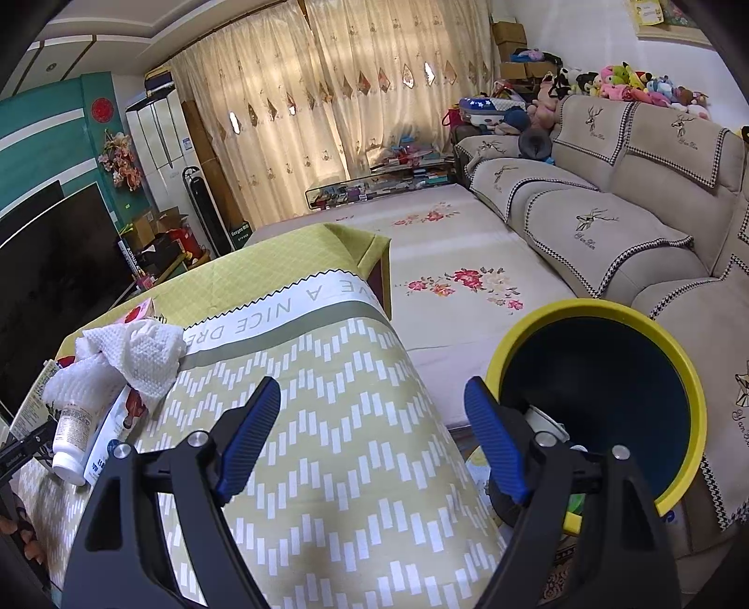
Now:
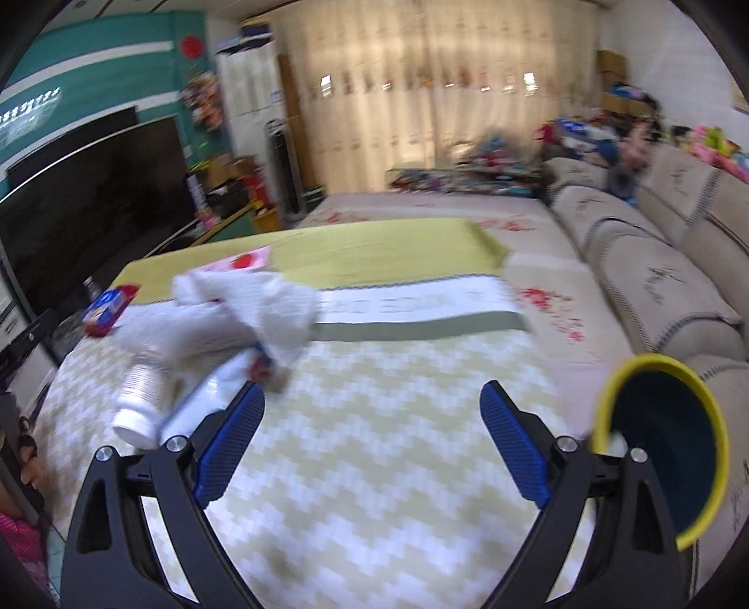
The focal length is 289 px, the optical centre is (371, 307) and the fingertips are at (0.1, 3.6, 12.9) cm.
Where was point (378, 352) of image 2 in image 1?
[226, 370]
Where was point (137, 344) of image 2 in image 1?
[59, 399]
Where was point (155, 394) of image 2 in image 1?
[77, 437]
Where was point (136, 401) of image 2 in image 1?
[64, 444]
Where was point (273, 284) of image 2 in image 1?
[144, 329]
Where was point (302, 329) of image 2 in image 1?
[168, 363]
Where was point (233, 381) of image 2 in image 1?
[118, 416]
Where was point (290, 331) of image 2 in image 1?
[156, 366]
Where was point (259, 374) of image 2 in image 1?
[136, 406]
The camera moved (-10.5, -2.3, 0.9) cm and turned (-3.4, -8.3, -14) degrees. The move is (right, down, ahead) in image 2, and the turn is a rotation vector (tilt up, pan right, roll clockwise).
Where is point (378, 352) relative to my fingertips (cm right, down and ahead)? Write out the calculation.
Same point in image 1: (226, 370)
Lens distortion: too large to triangulate
Depth by eye ≈ 22.7 cm
Right of the camera = (x - centre x) · depth / focal length = (378 - 371) · 22.7 / 289 = 0.5 cm
Down from the camera = (y - centre y) · depth / focal length = (352 - 307) · 22.7 / 289 = 3.5 cm
From the fingertips = (right, down, depth) - fingertips = (0.5, 3.5, 22.7) - (0.1, 3.6, 12.9) = (0.4, -0.1, 9.8) cm
Between the fingers? no
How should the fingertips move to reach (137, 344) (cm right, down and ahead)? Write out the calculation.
Same point in image 1: (59, 399)
Lens distortion: large, but it has little effect on this depth
Without the rotation = (59, 399) rotated by (3.4, 8.3, 14) degrees = (131, 308)
Shift in y = 308 - 344 = -36 px
Pixels from centre = 308 - 307 = 1 px
Depth = (focal length · move down - pixels from centre · move ahead) / shift = (289 · (-2.3) - 1 · 0.9) / (-36) = (-664.7 - 0.9) / (-36) = -665.6 / (-36) = 18.5 cm
Right of the camera ≈ -20.1 cm
Down from the camera ≈ 3.1 cm
From the fingertips = (right, down, depth) - fingertips = (-20.1, 3.1, 18.5) - (0.1, 3.6, 12.9) = (-20.2, -0.5, 5.6) cm
Between the fingers? no
